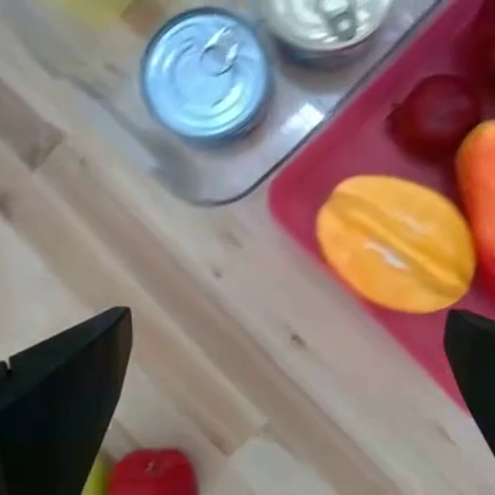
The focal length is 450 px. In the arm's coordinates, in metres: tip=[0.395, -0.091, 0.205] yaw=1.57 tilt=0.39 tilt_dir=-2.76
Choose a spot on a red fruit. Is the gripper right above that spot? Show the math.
Red fruit: at (154, 472)
Where the gripper would land: (307, 277)
Error right in the image ≈ -0.099 m
Error up in the image ≈ -0.130 m
Image right, in the arm's axes = (cos(yaw), sin(yaw)) = (cos(1.57), sin(1.57)) = (0.001, 1.000)
Image up, in the arm's axes = (-sin(yaw), cos(yaw)) = (-1.000, 0.001)
Move = error right × image right + error up × image up = -0.099 × (0.001, 1.000) + (-0.130) × (-1.000, 0.001) = (0.130, -0.099) m
Goal = tip + move = (0.395, -0.091) + (0.130, -0.099) = (0.525, -0.190) m
Length of the move = √(0.130² + (-0.099)²) = 0.163 m
Lined up (within 0.02 m)? 0.163 ≥ 0.02, so no
